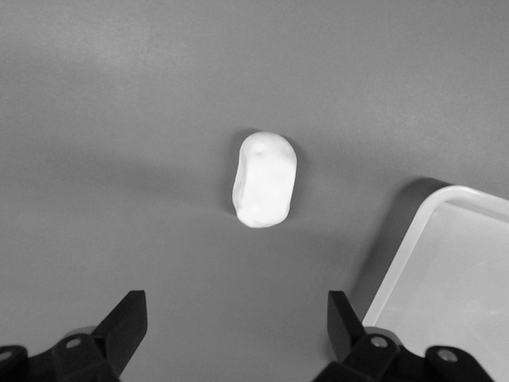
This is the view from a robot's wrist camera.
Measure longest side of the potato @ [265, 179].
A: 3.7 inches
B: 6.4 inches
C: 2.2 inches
A
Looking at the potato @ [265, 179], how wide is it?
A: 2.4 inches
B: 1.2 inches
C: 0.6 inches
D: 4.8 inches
A
